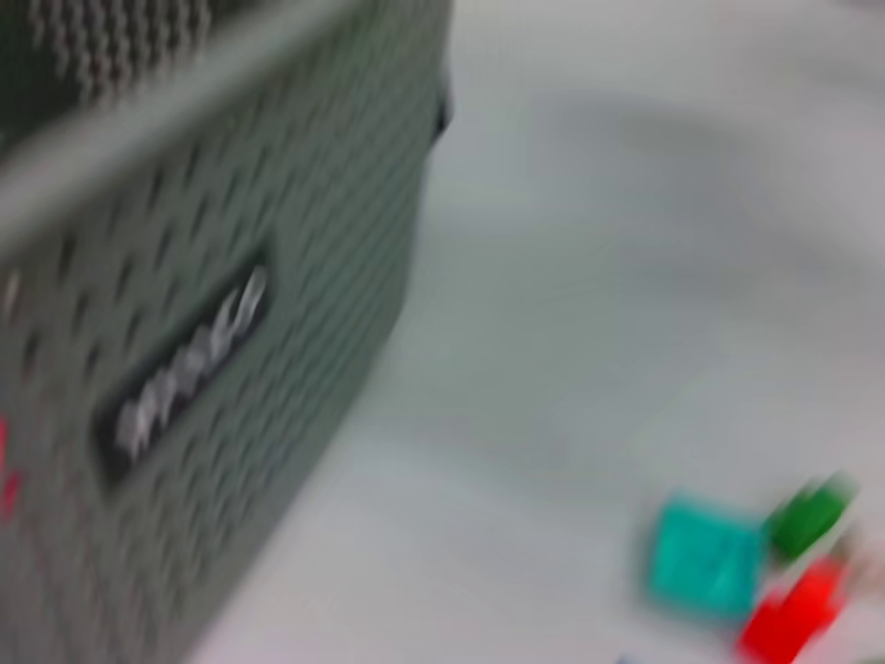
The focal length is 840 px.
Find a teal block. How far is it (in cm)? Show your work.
Pixel: (708, 559)
Edge pixels: (656, 544), (760, 575)
Size in the image = √((760 − 656)² + (575 − 544)²) = 109 px
Actual size ≈ 3.3 cm
Depth = focal length × actual size / size in the image = 840 × 3.3 / 109 = 25.4 cm
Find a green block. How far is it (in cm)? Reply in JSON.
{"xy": [799, 522], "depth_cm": 27.8}
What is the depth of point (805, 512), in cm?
28.1
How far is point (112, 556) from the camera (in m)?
0.169
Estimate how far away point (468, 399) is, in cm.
31.8
